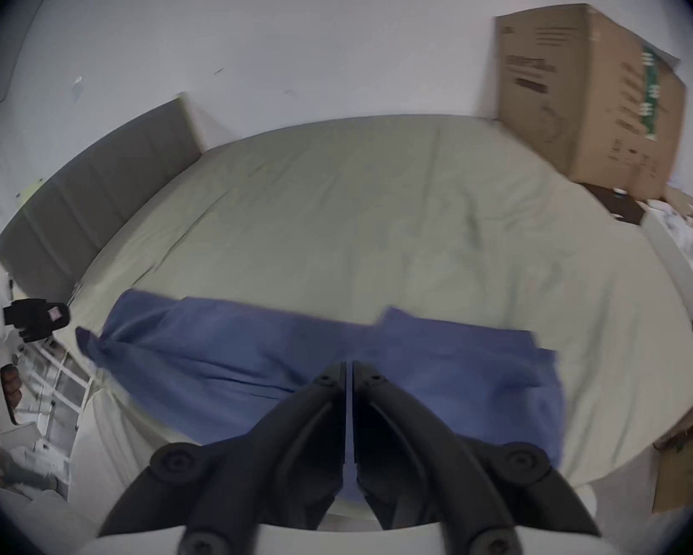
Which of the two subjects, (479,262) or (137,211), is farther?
(137,211)

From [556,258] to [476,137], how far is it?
54.3 cm

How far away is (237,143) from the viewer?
96.3 centimetres

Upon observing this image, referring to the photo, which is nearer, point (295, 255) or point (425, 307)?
point (425, 307)

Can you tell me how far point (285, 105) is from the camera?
89.9cm

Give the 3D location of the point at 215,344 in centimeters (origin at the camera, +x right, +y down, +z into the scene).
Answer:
(-15.1, 7.9, 24.6)

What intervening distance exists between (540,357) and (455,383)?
0.101m

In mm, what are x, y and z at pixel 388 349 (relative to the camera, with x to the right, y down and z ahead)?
(41, 71, 226)

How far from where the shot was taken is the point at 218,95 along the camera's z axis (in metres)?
0.851

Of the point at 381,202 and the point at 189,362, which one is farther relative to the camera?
the point at 381,202

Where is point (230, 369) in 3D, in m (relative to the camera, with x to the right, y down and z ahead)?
(-0.123, 0.099, 0.226)

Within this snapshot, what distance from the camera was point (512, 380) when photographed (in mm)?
174

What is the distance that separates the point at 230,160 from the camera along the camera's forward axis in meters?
0.778

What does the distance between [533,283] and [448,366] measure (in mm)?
179

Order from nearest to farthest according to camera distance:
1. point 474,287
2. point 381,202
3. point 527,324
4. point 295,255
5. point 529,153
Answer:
point 527,324 < point 474,287 < point 295,255 < point 381,202 < point 529,153

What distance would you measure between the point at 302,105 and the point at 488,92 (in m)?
0.843

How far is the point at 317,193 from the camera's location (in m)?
0.465

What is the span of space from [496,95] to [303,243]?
1.092 m

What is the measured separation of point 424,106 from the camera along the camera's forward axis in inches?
32.87

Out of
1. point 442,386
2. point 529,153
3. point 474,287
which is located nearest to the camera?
point 442,386

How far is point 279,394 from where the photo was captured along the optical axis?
0.205m

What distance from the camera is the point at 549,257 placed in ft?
0.906

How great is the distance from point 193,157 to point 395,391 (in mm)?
1379
